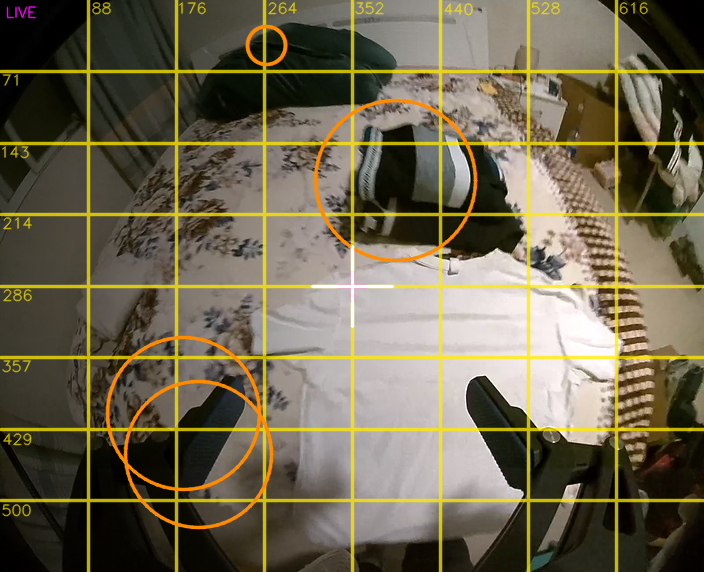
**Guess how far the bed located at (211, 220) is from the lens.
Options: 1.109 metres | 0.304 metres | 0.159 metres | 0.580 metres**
0.580 metres

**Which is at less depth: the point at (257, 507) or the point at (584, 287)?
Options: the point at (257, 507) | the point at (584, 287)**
the point at (257, 507)

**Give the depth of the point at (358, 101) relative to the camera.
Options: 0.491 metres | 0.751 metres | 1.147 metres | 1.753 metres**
0.751 metres

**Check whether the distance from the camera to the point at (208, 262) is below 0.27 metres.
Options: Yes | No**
No

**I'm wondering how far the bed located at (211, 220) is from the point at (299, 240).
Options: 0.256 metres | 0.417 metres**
0.256 metres

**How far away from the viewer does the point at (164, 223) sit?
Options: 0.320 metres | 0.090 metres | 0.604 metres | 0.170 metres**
0.604 metres

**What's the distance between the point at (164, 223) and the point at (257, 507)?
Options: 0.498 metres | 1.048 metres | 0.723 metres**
0.723 metres

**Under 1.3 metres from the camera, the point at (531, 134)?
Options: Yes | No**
Yes

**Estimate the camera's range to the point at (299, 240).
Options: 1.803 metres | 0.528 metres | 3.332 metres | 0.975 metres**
0.528 metres

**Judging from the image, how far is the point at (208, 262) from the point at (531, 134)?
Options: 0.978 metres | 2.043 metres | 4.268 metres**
0.978 metres

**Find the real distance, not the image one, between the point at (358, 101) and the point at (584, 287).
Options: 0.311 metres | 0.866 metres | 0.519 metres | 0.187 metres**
0.866 metres

